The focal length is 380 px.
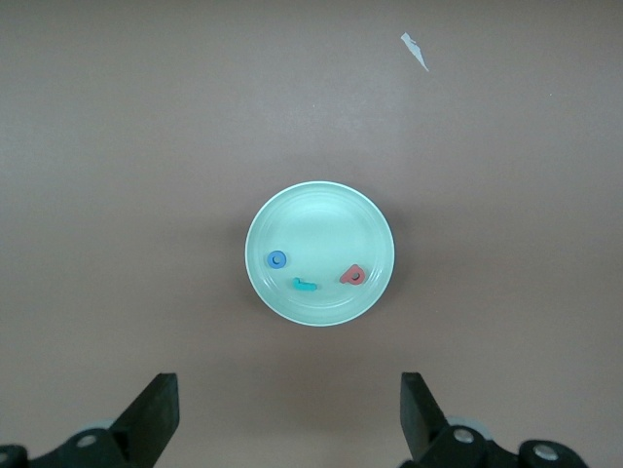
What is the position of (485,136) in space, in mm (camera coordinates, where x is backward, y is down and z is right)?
(-489, -133, 223)

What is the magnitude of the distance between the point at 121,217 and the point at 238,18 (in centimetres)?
30.7

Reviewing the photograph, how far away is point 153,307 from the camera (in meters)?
0.548

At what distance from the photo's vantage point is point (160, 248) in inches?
20.85

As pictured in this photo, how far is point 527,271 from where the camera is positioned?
523 mm

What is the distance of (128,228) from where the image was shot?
525mm

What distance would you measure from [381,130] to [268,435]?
19.09 inches

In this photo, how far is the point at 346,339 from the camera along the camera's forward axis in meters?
0.550

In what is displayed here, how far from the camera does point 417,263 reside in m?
0.525

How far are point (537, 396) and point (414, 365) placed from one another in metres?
0.195

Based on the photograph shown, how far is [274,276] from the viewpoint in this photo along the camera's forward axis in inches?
20.68

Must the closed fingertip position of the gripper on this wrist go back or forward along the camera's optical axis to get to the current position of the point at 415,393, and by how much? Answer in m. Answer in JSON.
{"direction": "back", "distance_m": 0.034}

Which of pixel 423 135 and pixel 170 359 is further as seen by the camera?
pixel 170 359

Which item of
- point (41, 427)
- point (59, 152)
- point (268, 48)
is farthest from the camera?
point (41, 427)

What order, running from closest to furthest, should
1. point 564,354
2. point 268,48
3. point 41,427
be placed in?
point 268,48 → point 564,354 → point 41,427

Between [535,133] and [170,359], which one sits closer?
[535,133]

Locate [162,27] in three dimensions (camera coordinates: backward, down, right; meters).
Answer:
(-0.472, -0.265, -0.192)

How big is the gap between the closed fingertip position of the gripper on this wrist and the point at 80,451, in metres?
0.084

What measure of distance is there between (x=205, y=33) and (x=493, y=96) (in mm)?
373

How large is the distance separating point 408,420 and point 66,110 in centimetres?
56.2

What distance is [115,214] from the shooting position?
20.54 inches

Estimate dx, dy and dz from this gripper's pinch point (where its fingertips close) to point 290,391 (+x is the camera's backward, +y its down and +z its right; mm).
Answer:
(-405, 169, -26)

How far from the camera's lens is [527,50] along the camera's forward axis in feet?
1.532

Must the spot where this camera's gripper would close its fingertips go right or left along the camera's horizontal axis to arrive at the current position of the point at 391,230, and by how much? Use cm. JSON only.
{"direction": "right", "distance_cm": 11.6}

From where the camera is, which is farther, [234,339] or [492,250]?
[234,339]

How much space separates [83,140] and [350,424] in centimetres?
56.1

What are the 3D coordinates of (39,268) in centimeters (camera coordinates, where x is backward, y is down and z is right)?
(-54.0, 4.4, -39.8)
